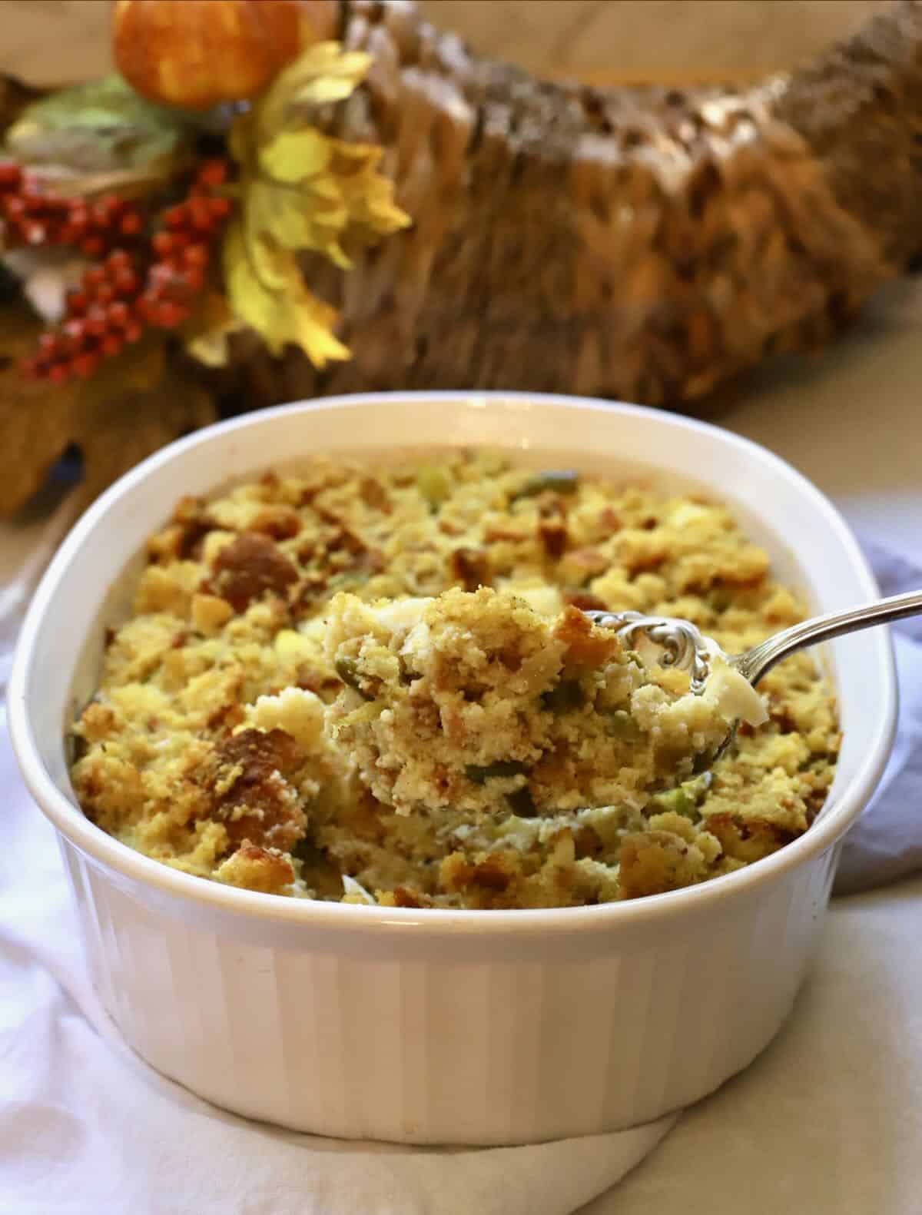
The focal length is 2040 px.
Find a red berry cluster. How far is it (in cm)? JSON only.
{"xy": [139, 284], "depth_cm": 75.2}
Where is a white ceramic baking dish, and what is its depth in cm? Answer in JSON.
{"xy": [446, 971], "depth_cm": 49.4}
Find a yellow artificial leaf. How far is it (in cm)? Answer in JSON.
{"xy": [300, 203], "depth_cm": 73.3}
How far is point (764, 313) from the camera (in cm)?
81.5
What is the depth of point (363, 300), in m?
0.769
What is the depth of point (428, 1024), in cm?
50.4
